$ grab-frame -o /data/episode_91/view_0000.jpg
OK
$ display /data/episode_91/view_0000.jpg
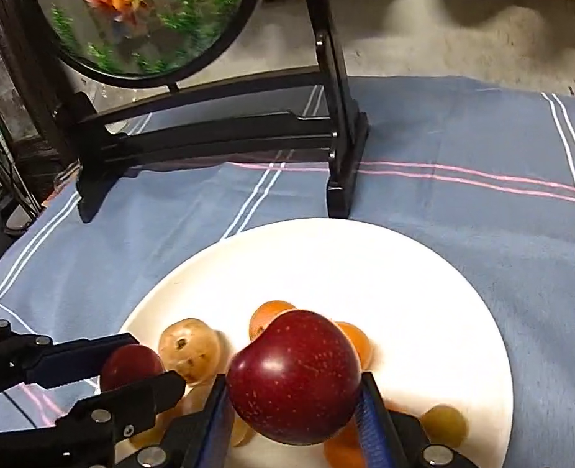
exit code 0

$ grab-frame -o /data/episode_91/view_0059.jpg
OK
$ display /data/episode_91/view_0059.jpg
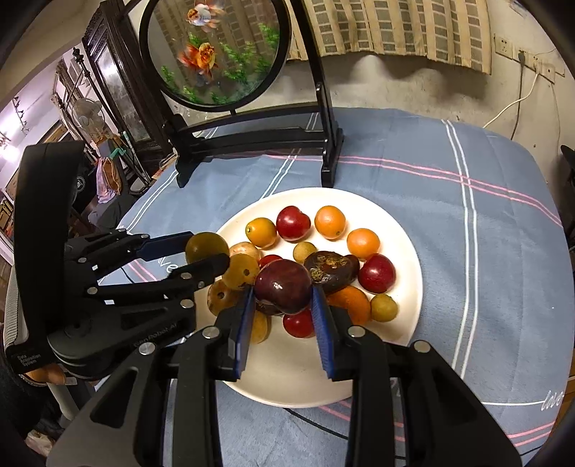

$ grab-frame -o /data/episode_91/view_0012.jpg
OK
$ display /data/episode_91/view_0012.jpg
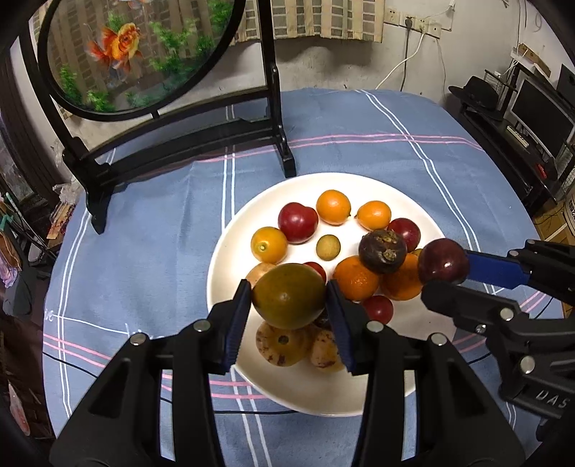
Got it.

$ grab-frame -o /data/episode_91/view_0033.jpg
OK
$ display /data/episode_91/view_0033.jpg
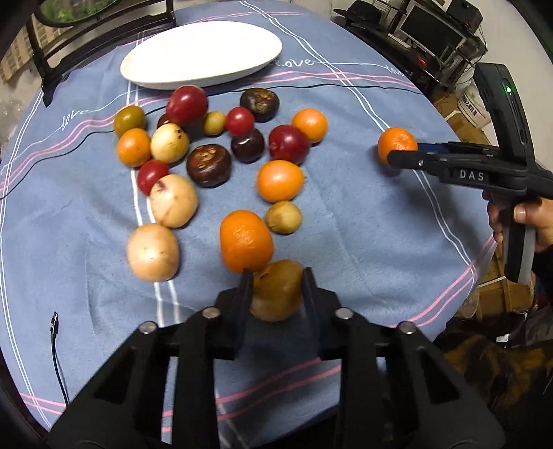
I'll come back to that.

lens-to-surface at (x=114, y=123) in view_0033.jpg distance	16.3 cm
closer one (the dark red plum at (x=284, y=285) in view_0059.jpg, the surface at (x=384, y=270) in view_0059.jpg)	The dark red plum at (x=284, y=285) in view_0059.jpg
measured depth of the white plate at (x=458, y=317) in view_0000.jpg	20.6 cm
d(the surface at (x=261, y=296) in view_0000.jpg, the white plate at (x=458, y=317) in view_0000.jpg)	13.8 cm
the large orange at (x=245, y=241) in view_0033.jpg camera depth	12.8 cm
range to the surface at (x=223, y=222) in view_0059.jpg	33.9 cm
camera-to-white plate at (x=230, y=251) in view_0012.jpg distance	21.7 cm
